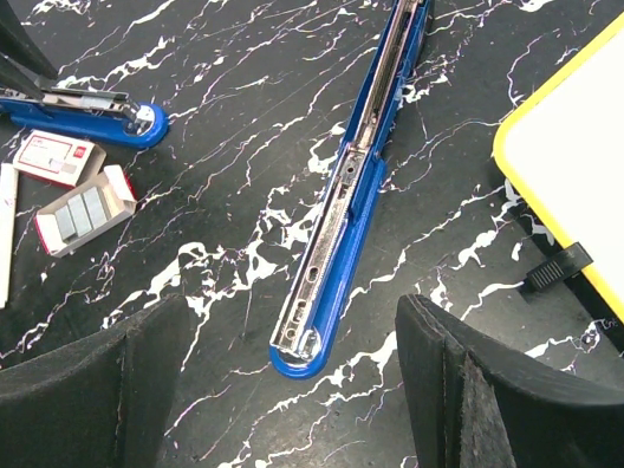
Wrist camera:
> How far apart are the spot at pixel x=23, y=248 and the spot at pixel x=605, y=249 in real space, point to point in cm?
40.3 centimeters
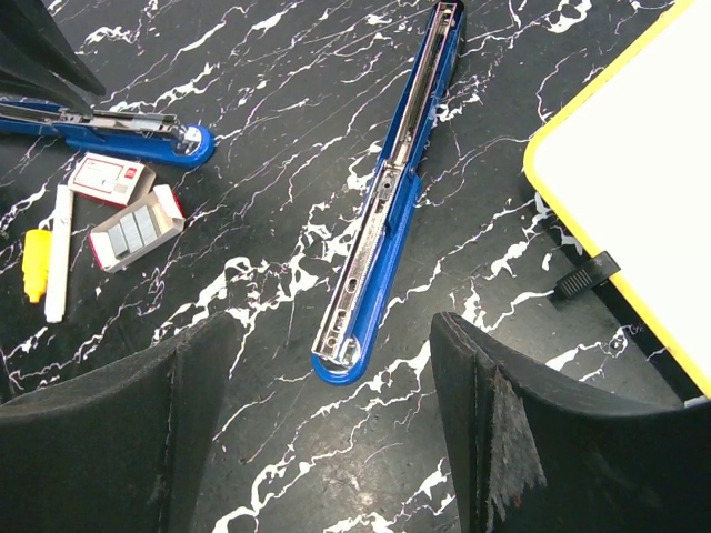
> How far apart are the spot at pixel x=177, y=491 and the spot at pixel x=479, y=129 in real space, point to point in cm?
29.3 centimeters
